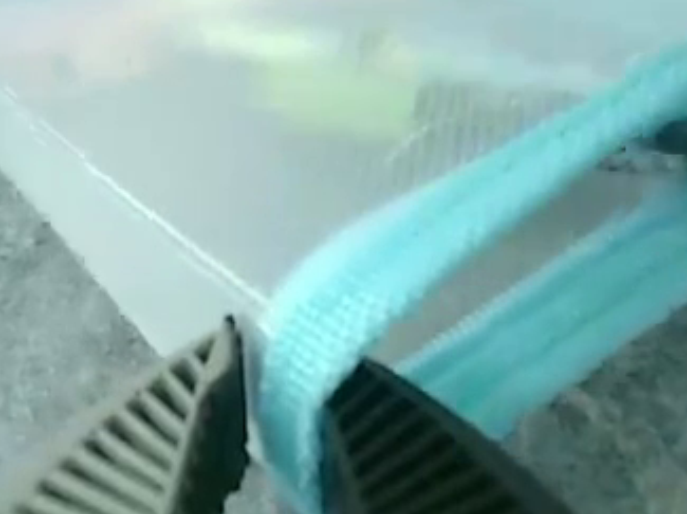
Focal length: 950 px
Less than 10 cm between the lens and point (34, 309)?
nope
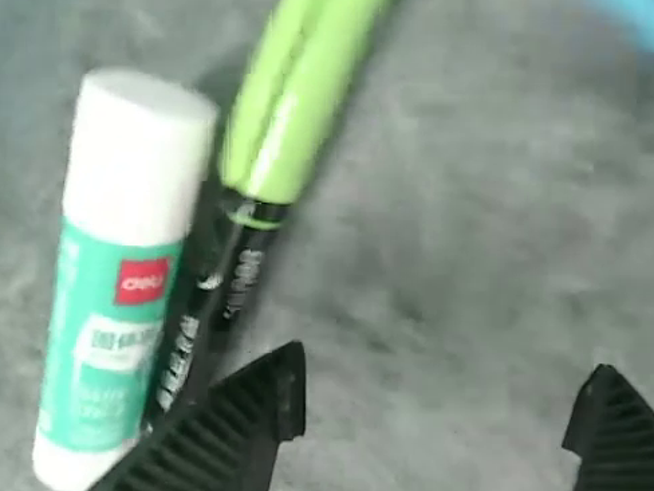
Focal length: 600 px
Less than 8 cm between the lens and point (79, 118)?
nope
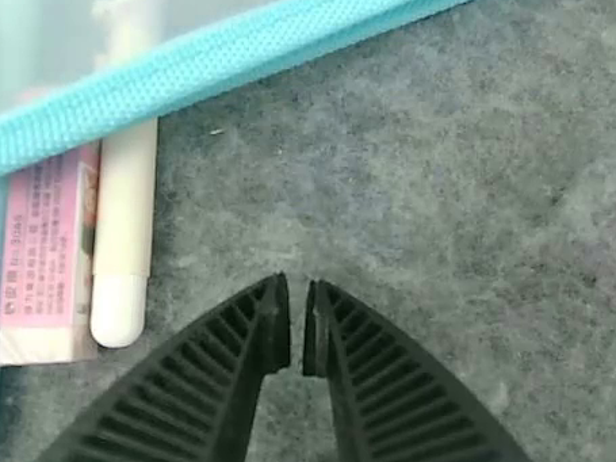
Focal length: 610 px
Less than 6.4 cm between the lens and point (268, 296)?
nope
